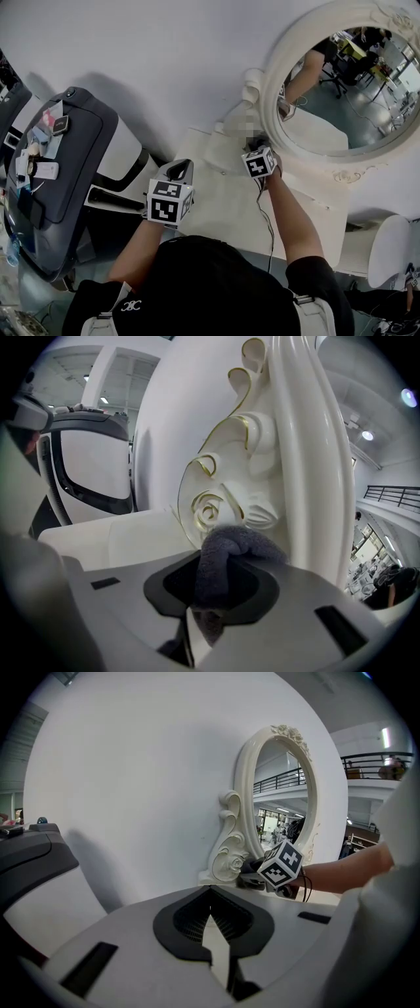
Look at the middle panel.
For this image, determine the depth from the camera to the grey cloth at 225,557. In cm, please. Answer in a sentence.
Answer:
In camera coordinates, the grey cloth at 225,557 has a depth of 8.4 centimeters.
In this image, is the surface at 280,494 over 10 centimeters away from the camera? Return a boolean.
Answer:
false
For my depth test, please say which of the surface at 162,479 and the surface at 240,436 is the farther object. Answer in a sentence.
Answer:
Of the surface at 162,479 and the surface at 240,436, the more remote from the camera is the surface at 162,479.
